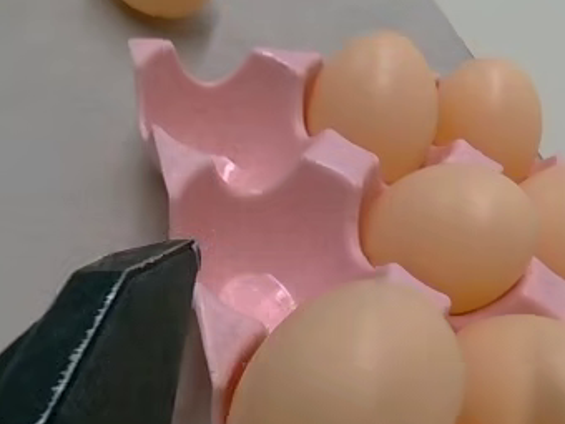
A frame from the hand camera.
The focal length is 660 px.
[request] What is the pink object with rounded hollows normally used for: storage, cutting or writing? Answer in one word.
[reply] Storage
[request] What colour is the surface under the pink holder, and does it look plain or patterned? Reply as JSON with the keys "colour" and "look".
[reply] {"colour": "grey", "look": "plain"}
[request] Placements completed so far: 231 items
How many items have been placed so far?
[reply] 231 items
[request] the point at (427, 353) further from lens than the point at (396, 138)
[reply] no
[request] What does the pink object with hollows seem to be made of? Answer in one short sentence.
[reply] It seems to be made of shiny moulded plastic or ceramic.
